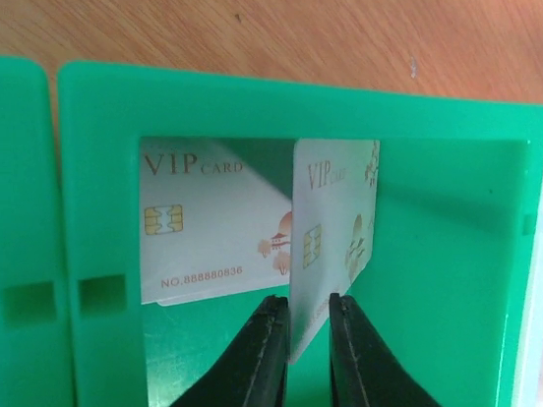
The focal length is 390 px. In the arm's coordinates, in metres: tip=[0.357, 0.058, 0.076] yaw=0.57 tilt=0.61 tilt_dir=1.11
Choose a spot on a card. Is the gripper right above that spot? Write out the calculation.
Card: at (334, 181)
Where the gripper would land: (304, 313)
Gap right in the picture ≈ 0.018 m
Gap up in the picture ≈ 0.031 m
Picture right, in the arm's axes = (cos(yaw), sin(yaw)) = (cos(0.57), sin(0.57)) = (0.842, 0.540)
Picture up, in the arm's axes = (-sin(yaw), cos(yaw)) = (-0.540, 0.842)
Move = gap right × picture right + gap up × picture up = 0.018 × (0.842, 0.540) + 0.031 × (-0.540, 0.842) = (-0.002, 0.036) m
New position = tip + move = (0.357, 0.058) + (-0.002, 0.036) = (0.355, 0.094) m
Length of the move = √((-0.002)² + 0.036²) = 0.036 m
Lined up (within 0.02 m)? 0.036 ≥ 0.02, so no
